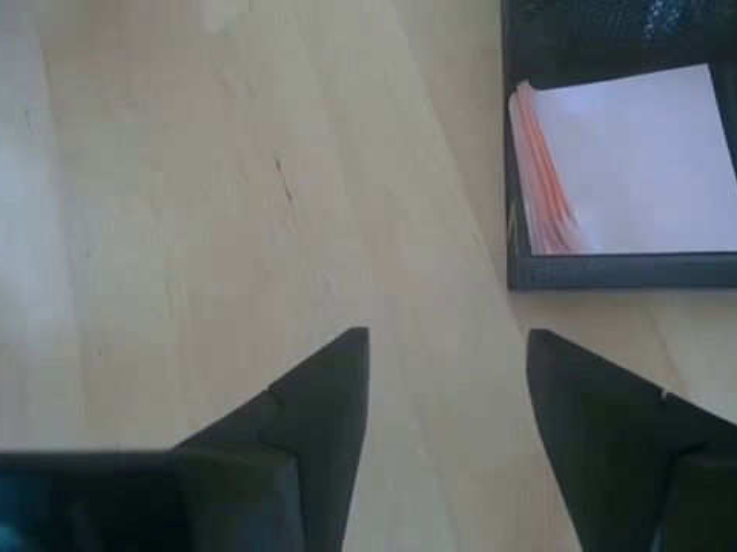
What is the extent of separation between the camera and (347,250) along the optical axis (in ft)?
0.729

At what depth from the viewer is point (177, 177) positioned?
0.826 ft

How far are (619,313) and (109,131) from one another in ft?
0.856

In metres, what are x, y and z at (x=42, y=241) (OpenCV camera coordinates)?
(-0.164, -0.017, 0.262)

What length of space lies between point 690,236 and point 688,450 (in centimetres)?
15.3

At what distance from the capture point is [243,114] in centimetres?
25.0

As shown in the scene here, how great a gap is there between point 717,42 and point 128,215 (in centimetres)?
27.3

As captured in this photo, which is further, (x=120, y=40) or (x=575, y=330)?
(x=120, y=40)

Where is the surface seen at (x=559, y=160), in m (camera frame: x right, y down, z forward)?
(0.077, -0.046, 0.193)

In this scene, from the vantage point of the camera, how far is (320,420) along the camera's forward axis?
67 mm

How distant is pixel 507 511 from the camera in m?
0.178

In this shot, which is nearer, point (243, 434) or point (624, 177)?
point (243, 434)

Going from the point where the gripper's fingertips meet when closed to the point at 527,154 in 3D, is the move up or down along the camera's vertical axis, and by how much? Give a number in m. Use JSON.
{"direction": "up", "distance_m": 0.067}

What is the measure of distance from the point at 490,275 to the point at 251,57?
0.163m

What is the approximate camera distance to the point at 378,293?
21.3cm

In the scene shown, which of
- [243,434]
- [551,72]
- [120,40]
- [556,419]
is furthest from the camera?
[120,40]

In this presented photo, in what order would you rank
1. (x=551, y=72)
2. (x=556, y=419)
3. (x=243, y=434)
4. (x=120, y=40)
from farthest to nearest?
(x=120, y=40)
(x=551, y=72)
(x=556, y=419)
(x=243, y=434)

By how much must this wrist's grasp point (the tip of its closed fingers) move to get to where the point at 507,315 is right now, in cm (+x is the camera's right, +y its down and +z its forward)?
(3.7, -0.3, 8.9)

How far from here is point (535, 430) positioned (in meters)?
0.183

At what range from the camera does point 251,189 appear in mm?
242

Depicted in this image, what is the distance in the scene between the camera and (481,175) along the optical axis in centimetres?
21.3

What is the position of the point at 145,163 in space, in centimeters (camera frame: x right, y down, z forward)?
(-11.1, -5.7, 25.7)

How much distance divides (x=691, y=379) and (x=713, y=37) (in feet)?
0.444

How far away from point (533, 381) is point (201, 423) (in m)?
0.163

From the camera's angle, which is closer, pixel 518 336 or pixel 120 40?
pixel 518 336

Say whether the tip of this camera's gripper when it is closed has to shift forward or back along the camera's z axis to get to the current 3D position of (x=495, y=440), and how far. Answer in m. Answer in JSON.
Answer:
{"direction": "forward", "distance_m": 0.078}

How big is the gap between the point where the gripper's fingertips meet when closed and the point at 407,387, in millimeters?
96
